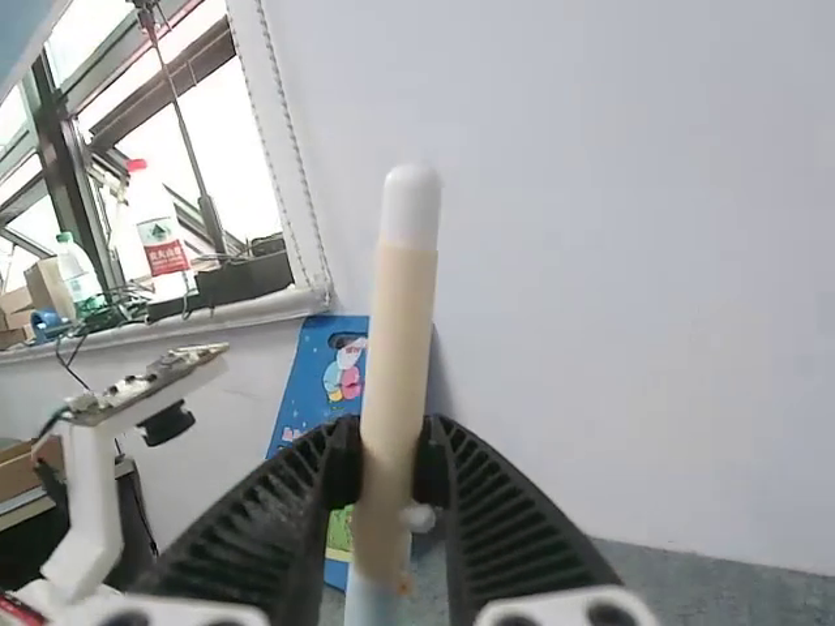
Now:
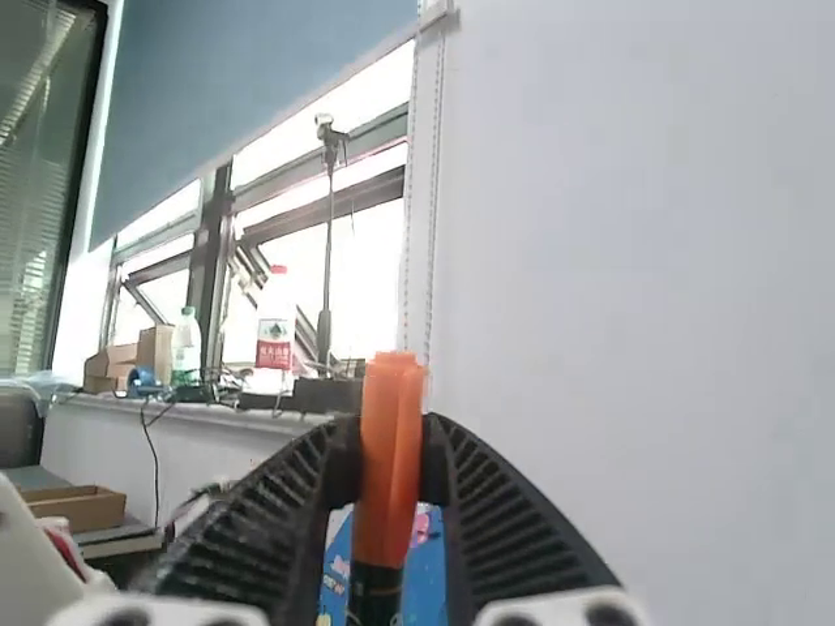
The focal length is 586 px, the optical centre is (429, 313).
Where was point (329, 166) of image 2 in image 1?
[150, 32]
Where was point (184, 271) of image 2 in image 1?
[47, 196]
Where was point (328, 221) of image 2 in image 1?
[173, 99]
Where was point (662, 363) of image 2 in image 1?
[532, 157]
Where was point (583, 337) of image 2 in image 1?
[454, 152]
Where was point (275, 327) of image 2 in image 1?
[157, 228]
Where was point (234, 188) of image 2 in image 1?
[60, 85]
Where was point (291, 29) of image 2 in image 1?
out of view
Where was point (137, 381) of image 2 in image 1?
[41, 324]
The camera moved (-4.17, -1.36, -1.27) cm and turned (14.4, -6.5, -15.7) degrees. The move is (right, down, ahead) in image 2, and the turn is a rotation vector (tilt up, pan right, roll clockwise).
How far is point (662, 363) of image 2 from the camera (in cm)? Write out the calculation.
Same point in image 1: (532, 157)
Lens distortion: small
Corrected for the turn = (532, 157) rotated by (-14.4, 6.5, 15.7) degrees = (617, 346)
Parallax in x = 617 − 662 = -45 px
Pixels from centre = 617 − 429 = 188 px
Depth = (focal length × move right − pixels from centre × move ahead) ÷ parallax = (586 × (-4.17) − 188 × (-1.27)) ÷ (-45) = (-2443.62 − (-238.76)) ÷ (-45) = -2204.86 ÷ (-45) = 49.0 cm
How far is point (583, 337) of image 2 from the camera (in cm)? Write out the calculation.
Same point in image 1: (454, 152)
Lens distortion: small
Corrected for the turn = (454, 152) rotated by (-14.4, 6.5, 15.7) degrees = (541, 322)
Parallax in x = 541 − 583 = -42 px
Pixels from centre = 541 − 429 = 112 px
Depth = (focal length × move right − pixels from centre × move ahead) ÷ parallax = (586 × (-4.17) − 112 × (-1.27)) ÷ (-42) = (-2443.62 − (-142.24)) ÷ (-42) = -2301.38 ÷ (-42) = 54.8 cm
